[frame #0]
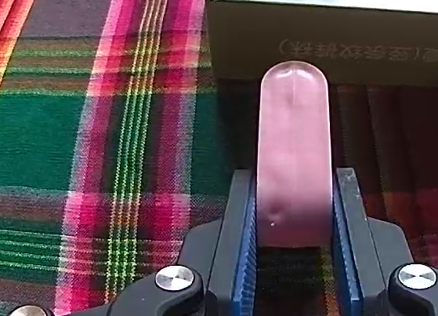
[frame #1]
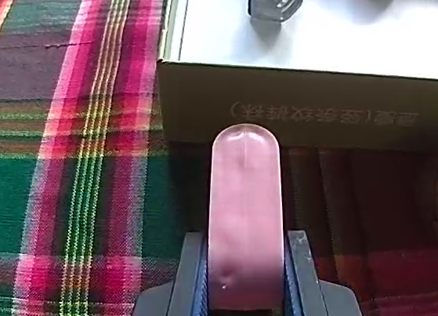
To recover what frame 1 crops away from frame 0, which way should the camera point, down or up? down
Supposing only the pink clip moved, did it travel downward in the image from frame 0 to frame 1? yes
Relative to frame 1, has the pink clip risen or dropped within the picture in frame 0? risen
